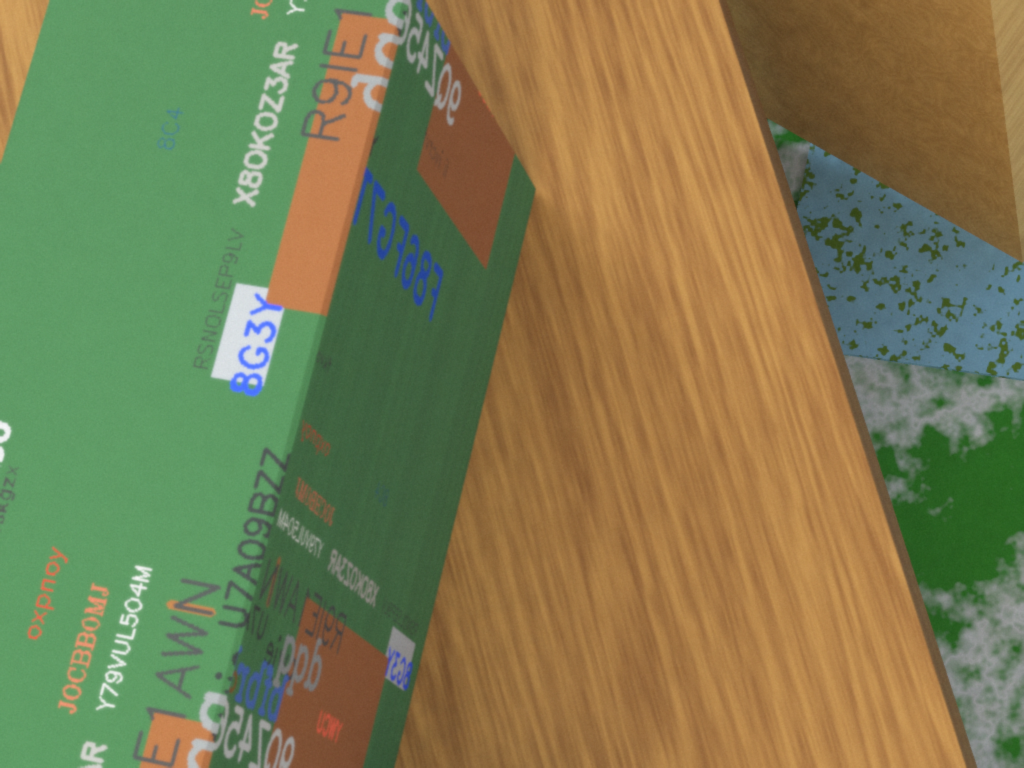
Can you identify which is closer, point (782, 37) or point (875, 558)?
point (875, 558)

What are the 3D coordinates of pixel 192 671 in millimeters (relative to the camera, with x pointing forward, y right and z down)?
(383, -46, 42)

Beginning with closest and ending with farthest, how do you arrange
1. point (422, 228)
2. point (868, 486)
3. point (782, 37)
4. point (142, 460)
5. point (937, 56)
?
1. point (142, 460)
2. point (422, 228)
3. point (868, 486)
4. point (937, 56)
5. point (782, 37)

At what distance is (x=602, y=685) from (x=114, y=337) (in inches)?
4.48

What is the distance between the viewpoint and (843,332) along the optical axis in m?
0.814

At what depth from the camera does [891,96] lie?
0.744 m

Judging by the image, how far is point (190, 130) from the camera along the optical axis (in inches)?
16.11

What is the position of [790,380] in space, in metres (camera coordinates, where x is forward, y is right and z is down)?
(0.470, 0.049, -0.001)

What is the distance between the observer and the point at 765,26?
759 mm

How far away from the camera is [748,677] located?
45.6 cm

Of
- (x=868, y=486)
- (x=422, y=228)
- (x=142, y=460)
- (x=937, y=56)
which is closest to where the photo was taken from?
(x=142, y=460)

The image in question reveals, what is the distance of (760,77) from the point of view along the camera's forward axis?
80.6 cm

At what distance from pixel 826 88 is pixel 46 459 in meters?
0.422

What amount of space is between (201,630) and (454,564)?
96 millimetres

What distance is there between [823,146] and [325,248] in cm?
45.3

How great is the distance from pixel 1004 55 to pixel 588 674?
10.64 inches

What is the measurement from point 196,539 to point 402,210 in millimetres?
66

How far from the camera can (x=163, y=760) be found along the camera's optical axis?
38.0cm

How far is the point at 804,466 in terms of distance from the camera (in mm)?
465

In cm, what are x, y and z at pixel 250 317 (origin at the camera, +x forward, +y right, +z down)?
(39.8, -3.9, -1.0)

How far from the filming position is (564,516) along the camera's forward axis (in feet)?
1.549

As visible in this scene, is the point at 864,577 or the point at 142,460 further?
the point at 864,577
